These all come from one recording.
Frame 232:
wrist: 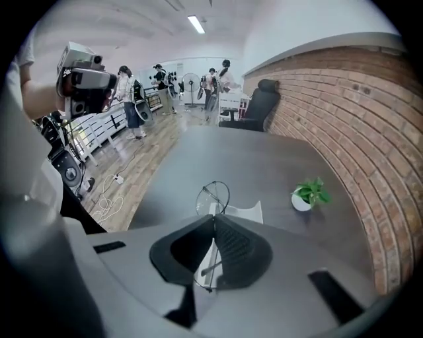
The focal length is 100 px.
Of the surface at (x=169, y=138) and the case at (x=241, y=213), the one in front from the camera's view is the case at (x=241, y=213).
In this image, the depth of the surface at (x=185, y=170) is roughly 30.6 cm.
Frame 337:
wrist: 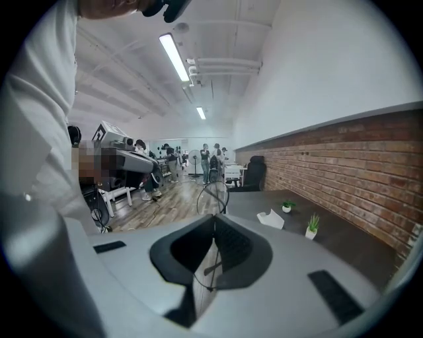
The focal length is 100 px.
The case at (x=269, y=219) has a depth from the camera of 54.9 cm.
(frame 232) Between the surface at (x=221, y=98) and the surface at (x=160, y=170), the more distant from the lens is the surface at (x=221, y=98).
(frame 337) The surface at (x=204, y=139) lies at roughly 496.6 cm from the camera.
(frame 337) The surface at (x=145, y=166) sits 18.2 cm from the camera.
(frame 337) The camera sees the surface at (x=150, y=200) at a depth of 232.2 cm.
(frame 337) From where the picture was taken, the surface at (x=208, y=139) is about 495.9 cm away.
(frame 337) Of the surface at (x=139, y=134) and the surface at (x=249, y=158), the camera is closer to the surface at (x=249, y=158).
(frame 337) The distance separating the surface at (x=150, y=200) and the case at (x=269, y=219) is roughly 278.9 cm.
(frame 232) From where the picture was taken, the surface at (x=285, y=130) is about 85.6 cm away.
